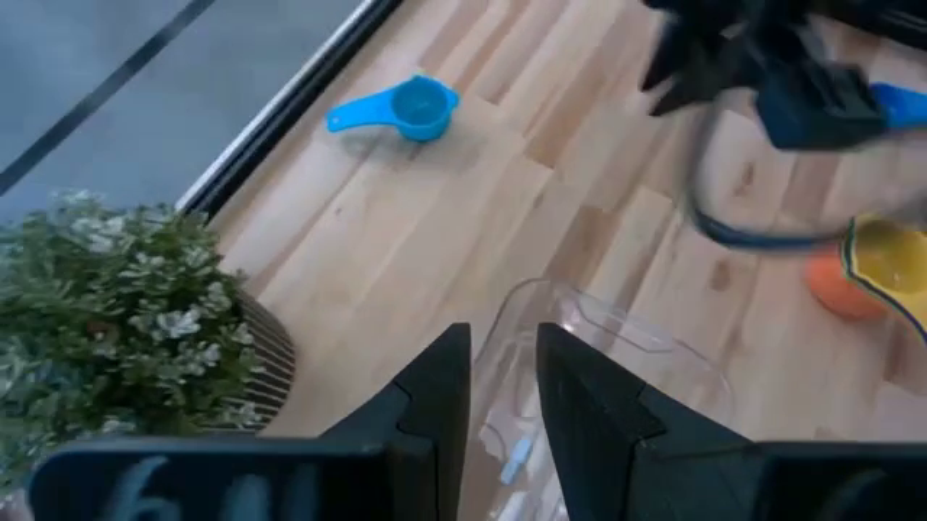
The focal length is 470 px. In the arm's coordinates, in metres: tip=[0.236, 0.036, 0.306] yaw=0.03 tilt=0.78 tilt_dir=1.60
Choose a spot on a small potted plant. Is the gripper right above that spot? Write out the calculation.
Small potted plant: at (147, 352)
Going straight down, the gripper lands at: (480, 445)
Gap right in the picture ≈ -0.178 m
Gap up in the picture ≈ 0.032 m
Picture right, in the arm's axes = (cos(yaw), sin(yaw)) = (cos(0.03), sin(0.03)) = (1.000, 0.030)
Picture up, in the arm's axes = (-sin(yaw), cos(yaw)) = (-0.030, 1.000)
Move = gap right * picture right + gap up * picture up = -0.178 * (1.000, 0.030) + 0.032 * (-0.030, 1.000) = (-0.179, 0.027) m
New position = tip + move = (0.236, 0.036) + (-0.179, 0.027) = (0.057, 0.063) m
Distance to move = sqrt((-0.179)^2 + 0.027^2) = 0.181 m
Lined up (within 0.02 m)? 0.181 >= 0.02, so no
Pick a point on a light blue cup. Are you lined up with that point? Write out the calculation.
Light blue cup: at (413, 107)
Going straight down, the gripper lands at: (480, 445)
Gap right in the picture ≈ -0.068 m
Gap up in the picture ≈ 0.341 m
Picture right, in the arm's axes = (cos(yaw), sin(yaw)) = (cos(0.03), sin(0.03)) = (1.000, 0.030)
Picture up, in the arm's axes = (-sin(yaw), cos(yaw)) = (-0.030, 1.000)
Move = gap right * picture right + gap up * picture up = -0.068 * (1.000, 0.030) + 0.341 * (-0.030, 1.000) = (-0.078, 0.339) m
New position = tip + move = (0.236, 0.036) + (-0.078, 0.339) = (0.158, 0.375) m
Distance to move = sqrt((-0.078)^2 + 0.339^2) = 0.348 m
Lined up (within 0.02 m)? 0.348 >= 0.02, so no
